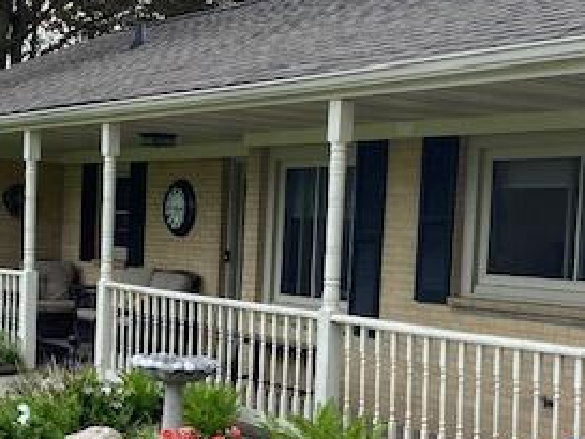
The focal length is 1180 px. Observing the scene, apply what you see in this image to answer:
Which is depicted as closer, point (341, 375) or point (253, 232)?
point (341, 375)

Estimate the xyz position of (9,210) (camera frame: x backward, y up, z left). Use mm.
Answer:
(-16617, 129, 4036)

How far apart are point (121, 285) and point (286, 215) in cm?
196

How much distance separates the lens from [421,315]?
9.44 metres

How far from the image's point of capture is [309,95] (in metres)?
7.82

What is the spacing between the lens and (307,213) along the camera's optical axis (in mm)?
11135

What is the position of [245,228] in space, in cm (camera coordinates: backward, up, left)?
(-1186, -9, 48)

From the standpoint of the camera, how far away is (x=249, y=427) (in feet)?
29.1

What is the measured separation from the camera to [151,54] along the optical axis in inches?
508

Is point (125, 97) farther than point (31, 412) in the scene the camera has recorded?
Yes

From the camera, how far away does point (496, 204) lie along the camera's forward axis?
9.00 m

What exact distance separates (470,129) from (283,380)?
237cm

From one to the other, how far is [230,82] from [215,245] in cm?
419

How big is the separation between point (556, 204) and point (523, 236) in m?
0.37

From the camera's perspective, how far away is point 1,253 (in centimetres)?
1663

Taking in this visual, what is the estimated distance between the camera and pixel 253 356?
9334 mm

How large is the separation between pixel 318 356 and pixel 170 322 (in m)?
2.08

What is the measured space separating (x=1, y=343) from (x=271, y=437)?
5.07m

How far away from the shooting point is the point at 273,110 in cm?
927

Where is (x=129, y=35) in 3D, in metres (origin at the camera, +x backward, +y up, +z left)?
(-16.05, 2.48, 2.21)

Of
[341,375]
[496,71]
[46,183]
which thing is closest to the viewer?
[496,71]

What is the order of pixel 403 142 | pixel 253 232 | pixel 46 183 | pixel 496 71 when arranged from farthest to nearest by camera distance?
pixel 46 183 > pixel 253 232 > pixel 403 142 > pixel 496 71

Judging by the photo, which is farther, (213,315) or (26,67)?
(26,67)
